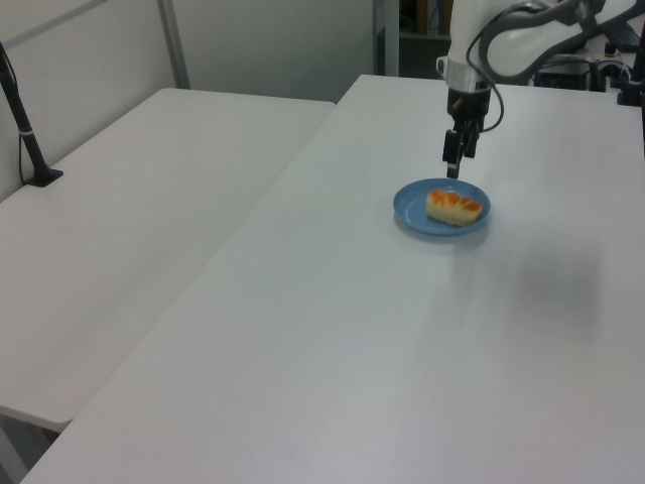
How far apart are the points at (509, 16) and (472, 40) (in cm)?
8.9
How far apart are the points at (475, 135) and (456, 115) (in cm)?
9.7
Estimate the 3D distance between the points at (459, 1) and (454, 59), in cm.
9.5
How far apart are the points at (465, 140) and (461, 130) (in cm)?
2.3
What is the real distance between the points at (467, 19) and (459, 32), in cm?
2.6
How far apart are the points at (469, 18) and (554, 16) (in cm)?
16.1
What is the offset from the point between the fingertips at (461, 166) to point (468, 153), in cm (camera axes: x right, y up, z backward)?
2.0, 2.9, -2.6
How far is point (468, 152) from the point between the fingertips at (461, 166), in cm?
4.4
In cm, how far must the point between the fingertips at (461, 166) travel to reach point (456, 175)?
5.1
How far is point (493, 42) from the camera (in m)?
0.916
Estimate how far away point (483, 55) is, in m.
0.939
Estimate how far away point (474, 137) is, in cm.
119.4
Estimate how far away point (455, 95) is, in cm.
108.9
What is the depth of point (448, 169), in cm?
115.0
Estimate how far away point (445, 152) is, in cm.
111.5
